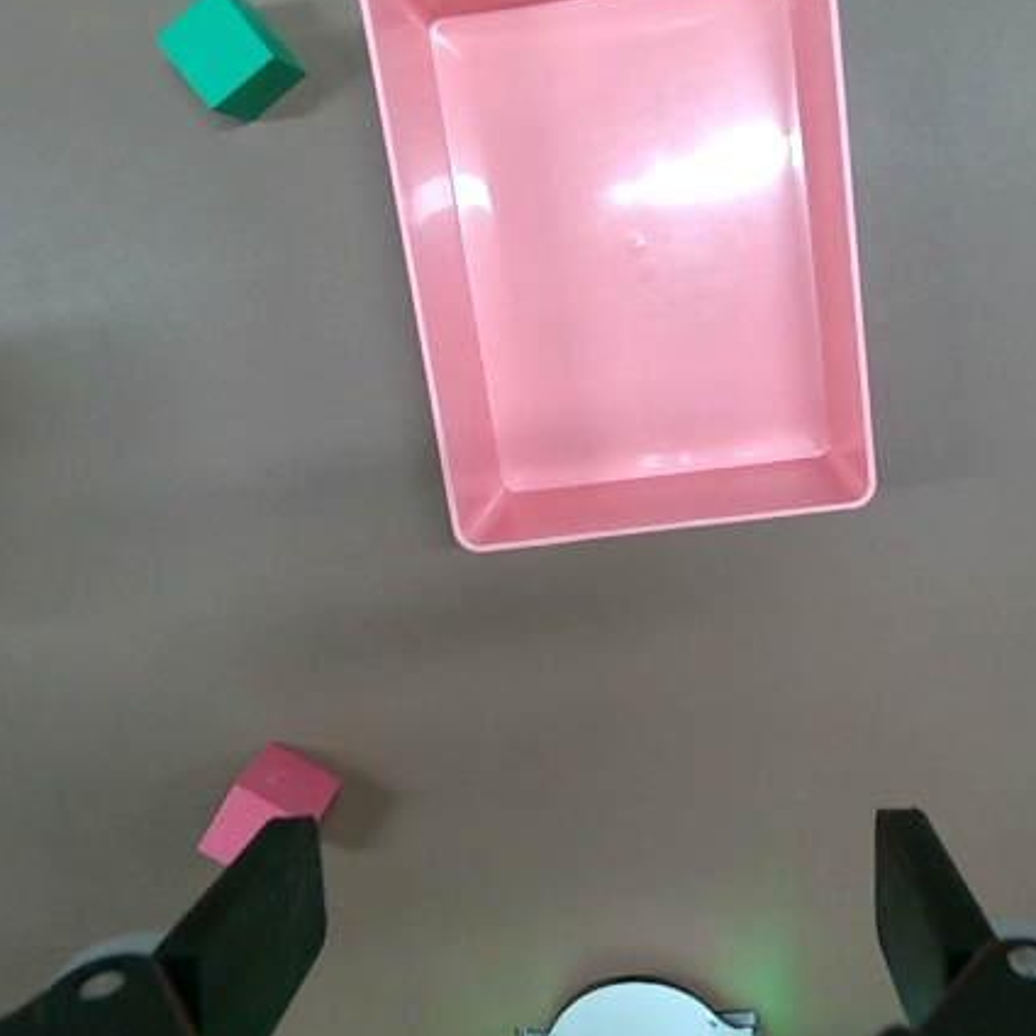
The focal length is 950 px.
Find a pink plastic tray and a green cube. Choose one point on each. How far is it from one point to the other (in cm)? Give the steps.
Pink plastic tray: at (615, 98), depth: about 58.1 cm
Green cube: at (225, 49), depth: about 53.2 cm
Gap in the image plane: about 22.0 cm
Depth gap = 58.1 - 53.2 = 4.9 cm
Distance = sqrt(gap in the image plane^2 + depth gap^2) = sqrt(22.0^2 + 4.9^2) = 22.5 cm
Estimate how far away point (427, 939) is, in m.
0.723
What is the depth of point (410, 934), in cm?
72.3
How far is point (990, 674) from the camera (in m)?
0.664
